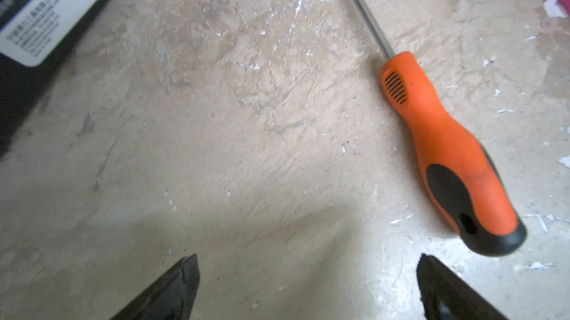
<question>Can you tell me the distance from the gripper's fingers to the orange screwdriver seen at <462, 181>?
(1) 8.0 cm
(2) 35.9 cm
(3) 16.9 cm</question>
<answer>1</answer>
